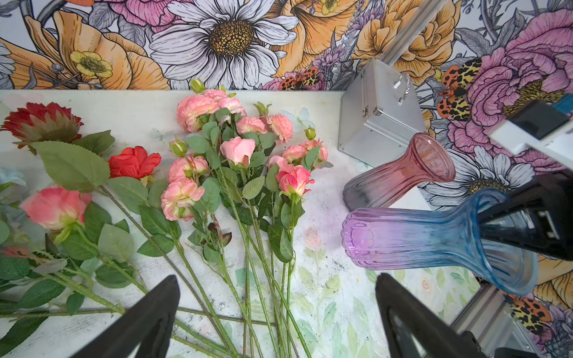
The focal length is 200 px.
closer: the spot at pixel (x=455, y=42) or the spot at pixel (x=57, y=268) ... the spot at pixel (x=57, y=268)
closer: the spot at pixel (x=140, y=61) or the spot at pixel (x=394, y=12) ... the spot at pixel (x=140, y=61)
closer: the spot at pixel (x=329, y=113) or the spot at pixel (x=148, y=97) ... the spot at pixel (x=148, y=97)
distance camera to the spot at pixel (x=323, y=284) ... 40.7 centimetres
